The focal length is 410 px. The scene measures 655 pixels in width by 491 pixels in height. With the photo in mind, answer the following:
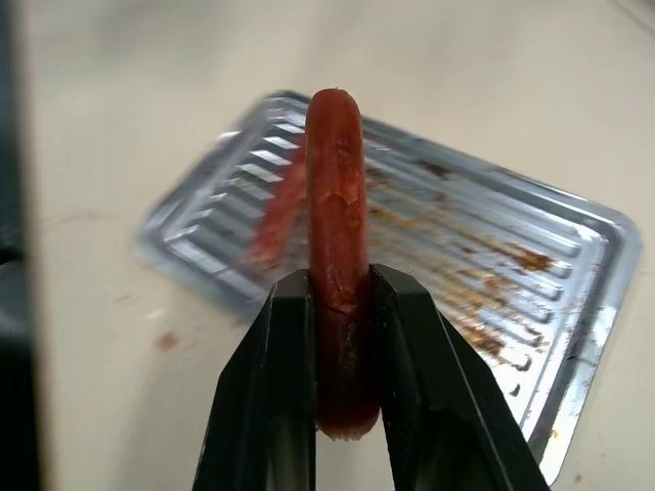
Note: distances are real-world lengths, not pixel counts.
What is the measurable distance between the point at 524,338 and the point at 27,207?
28.2 centimetres

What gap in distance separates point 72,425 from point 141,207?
115 millimetres

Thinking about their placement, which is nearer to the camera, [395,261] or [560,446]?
[560,446]

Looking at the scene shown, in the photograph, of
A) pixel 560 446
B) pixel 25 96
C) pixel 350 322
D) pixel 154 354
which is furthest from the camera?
pixel 25 96

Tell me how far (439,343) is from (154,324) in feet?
0.563

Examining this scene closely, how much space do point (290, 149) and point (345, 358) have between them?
6.92 inches

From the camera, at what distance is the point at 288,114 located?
0.248 metres

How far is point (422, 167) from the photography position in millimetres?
223

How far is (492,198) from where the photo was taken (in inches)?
8.32

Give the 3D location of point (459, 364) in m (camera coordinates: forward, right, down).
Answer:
(0.063, 0.021, 0.019)

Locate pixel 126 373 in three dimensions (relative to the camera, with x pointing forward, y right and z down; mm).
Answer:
(192, -93, 61)

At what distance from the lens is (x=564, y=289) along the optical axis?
192 mm

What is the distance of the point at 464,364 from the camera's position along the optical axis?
0.064m

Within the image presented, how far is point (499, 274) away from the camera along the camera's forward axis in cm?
19.5

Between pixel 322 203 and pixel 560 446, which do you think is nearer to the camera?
pixel 322 203

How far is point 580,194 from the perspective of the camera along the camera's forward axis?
0.219 m

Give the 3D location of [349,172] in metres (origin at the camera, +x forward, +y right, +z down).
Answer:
(0.097, 0.007, -0.017)

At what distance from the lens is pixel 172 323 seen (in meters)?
0.200

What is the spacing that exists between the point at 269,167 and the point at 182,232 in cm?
6.1

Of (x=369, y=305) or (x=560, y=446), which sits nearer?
(x=369, y=305)

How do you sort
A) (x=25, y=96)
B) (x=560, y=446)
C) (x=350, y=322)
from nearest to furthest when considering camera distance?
1. (x=350, y=322)
2. (x=560, y=446)
3. (x=25, y=96)

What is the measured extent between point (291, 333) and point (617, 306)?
0.184 metres

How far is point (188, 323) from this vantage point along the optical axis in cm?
19.9
